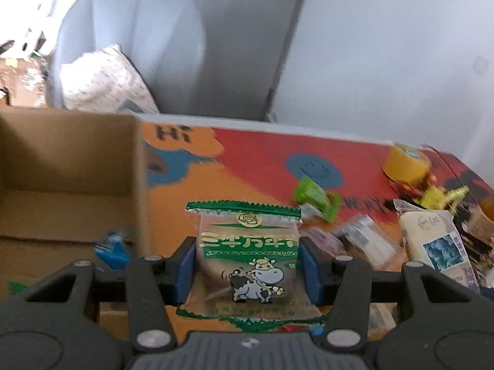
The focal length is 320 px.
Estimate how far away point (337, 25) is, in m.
1.446
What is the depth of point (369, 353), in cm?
5.6
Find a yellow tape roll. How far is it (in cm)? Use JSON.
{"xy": [408, 165], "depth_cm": 50.4}
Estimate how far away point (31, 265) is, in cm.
22.1
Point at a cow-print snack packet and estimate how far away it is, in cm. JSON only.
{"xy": [247, 243], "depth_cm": 13.4}
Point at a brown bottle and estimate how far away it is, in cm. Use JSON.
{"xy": [485, 220], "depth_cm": 41.1}
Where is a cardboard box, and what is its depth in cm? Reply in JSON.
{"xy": [39, 184], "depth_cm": 28.7}
